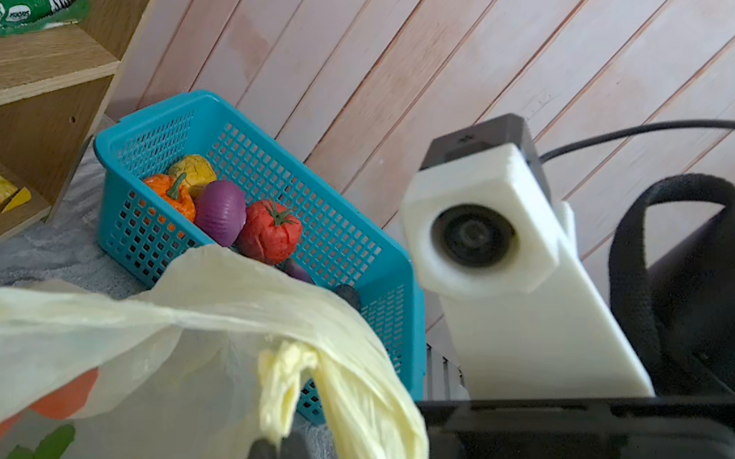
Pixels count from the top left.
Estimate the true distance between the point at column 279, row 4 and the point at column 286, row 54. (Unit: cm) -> approx. 5.9 centimeters
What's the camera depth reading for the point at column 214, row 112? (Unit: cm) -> approx. 57.8 centimeters
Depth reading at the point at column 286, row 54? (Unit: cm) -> approx. 61.0 centimeters
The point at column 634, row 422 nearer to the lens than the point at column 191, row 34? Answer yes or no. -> yes
